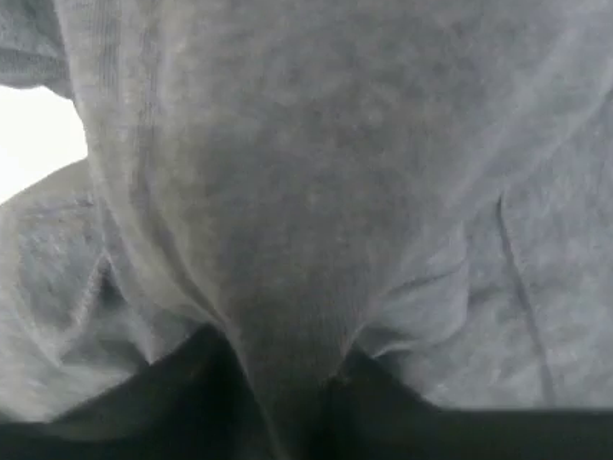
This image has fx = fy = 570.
### Let me know how far beyond point column 178, row 446 point column 250, row 84 sits along the viewing direction. (Unit: centimeters) Return JSON.
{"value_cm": 3}

### For point column 183, row 65 and point column 583, row 59, which is farther from the camera? Return JSON.
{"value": "point column 583, row 59"}

### How far would I have to move to get from point column 183, row 65 to the grey fabric at column 315, row 154 in a straight line, in centimeters? Return JSON.
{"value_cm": 3}

### Can you tell how far point column 257, row 45 is from the camera, in centimeters? Return JSON.
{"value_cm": 11}

### Tell me the distance between the camera and point column 109, row 134. (Unit: centimeters) Return JSON.
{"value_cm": 11}

### Given 28 cm, is point column 185, row 262 nearer the camera than that? Return JSON.
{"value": true}

### Distance of the grey fabric at column 315, row 154 from the lens, in centimeters? Return JSON.
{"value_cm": 11}

### Distance between point column 250, row 84 and point column 109, row 134 please
(Unit: centimeters) Return JSON.
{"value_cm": 3}

